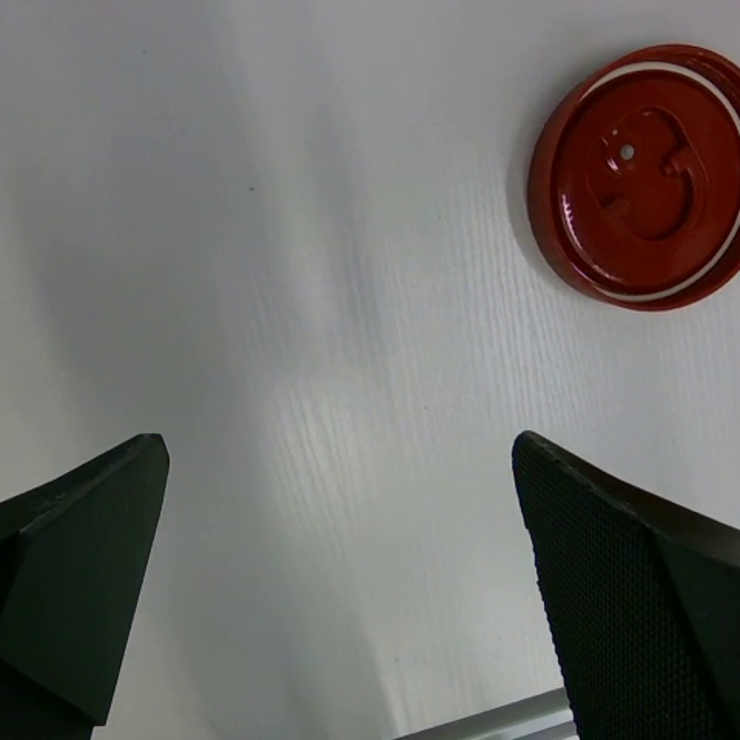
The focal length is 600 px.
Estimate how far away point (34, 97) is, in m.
0.244
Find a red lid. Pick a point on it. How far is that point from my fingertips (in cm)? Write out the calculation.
Where the fingertips would meet: at (333, 448), depth ≈ 14.9 cm
Red lid: at (652, 184), depth ≈ 28.4 cm
Ahead = object depth - fingertip depth = 28.4 - 14.9 = 13.5 cm
Right of the fingertips ≈ 15.3 cm
Down from the fingertips ≈ -10.8 cm
Distance = √(ahead² + right² + down²) = √(13.5² + 15.3² + (-10.8)²) = 23.1 cm
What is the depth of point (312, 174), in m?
0.265
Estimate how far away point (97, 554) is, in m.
0.109
